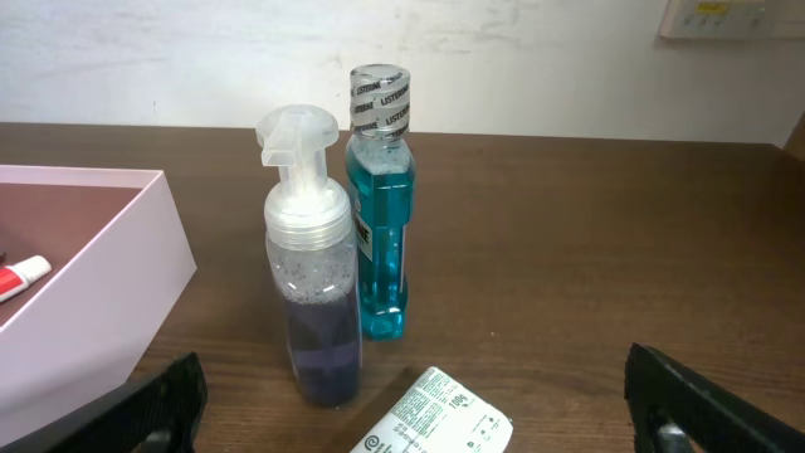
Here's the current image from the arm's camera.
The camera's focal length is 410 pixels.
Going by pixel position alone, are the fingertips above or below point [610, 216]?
below
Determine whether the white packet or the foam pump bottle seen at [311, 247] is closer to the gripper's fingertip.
the foam pump bottle
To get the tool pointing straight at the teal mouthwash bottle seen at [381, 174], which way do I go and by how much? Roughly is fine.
left: 1 centimeter and up: 1 centimeter
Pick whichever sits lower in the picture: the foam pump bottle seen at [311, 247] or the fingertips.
the fingertips
